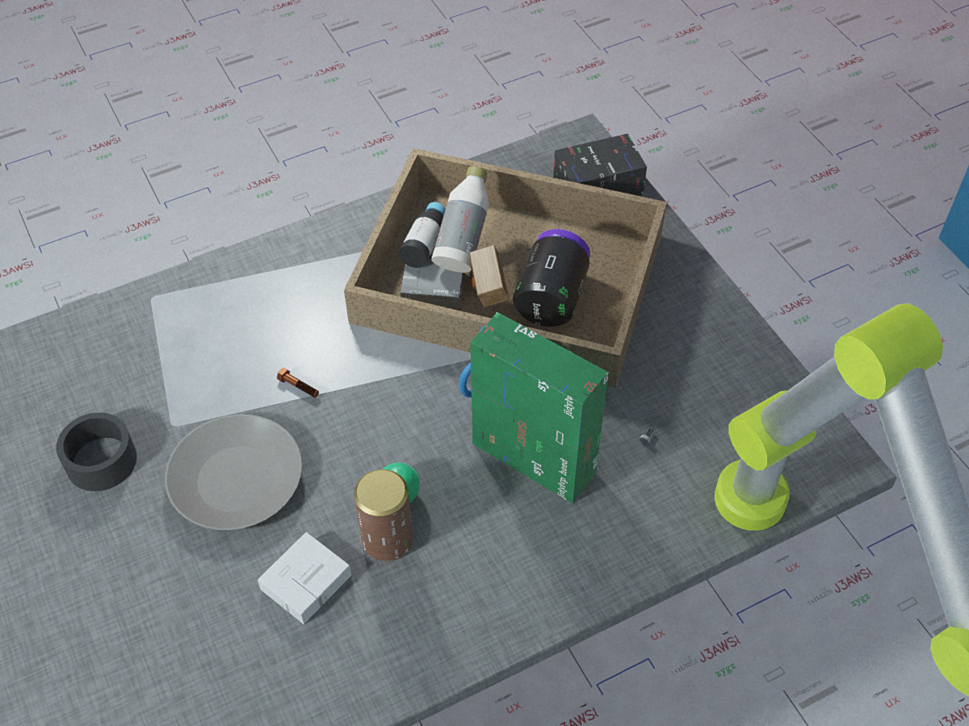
The distance from the camera to the block at 488,276 is 1.79 meters.
As for the bottle at 463,223 and the can at 383,514, the farther away is the bottle.
A string stretched from the bolt at 296,382 to the bottle at 463,223 would measure 0.33 meters.
Relative to the camera, the bolt at 296,382 sits at a depth of 1.77 meters.
The z-distance from the camera to the surface at 487,140 is 3.05 meters.
Between the surface at 317,561 and the surface at 648,173, the one that comes first in depth is the surface at 317,561.
The distance of the can at 383,514 from the block at 488,276 is about 0.42 meters.
The distance from the camera to the surface at 88,423 comes out to 1.70 meters.
